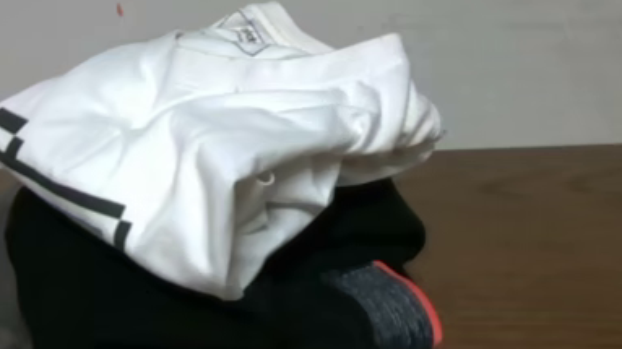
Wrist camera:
**i wonder if the white T-shirt @ (208, 129) is wider than 35 cm**
no

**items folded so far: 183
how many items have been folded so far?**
183 items

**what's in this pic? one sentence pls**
A crumpled white garment with black markings lies on top of dark fabric with a red-edged grey section, on a brown wood-look surface against a pale wall.

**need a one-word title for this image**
Laundry

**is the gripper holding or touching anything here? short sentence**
No gripper is visible in the frame, so nothing can be seen being held or touched.

